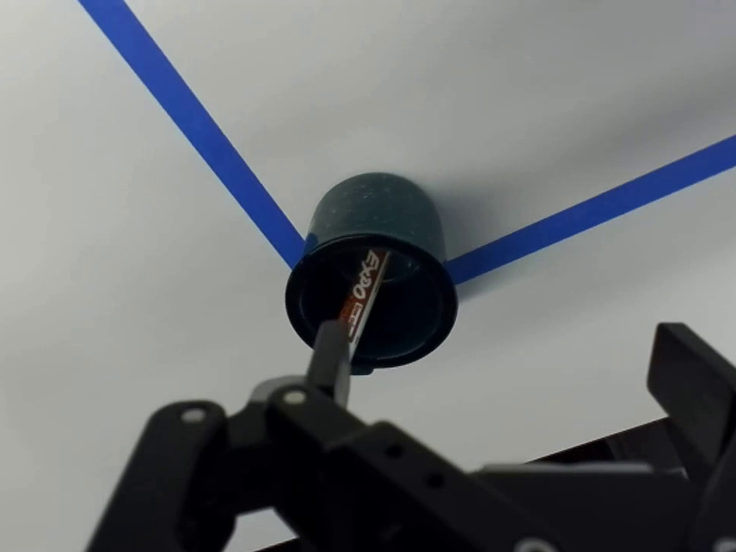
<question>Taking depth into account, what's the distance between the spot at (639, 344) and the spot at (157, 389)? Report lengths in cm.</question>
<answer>43.0</answer>
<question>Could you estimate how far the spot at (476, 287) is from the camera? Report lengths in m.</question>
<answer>0.443</answer>
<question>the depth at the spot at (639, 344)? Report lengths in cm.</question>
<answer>47.0</answer>
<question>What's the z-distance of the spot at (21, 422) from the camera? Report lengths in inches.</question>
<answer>22.1</answer>
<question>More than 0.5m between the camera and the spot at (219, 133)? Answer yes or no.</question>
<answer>No</answer>
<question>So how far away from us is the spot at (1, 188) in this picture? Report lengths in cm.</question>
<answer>40.9</answer>
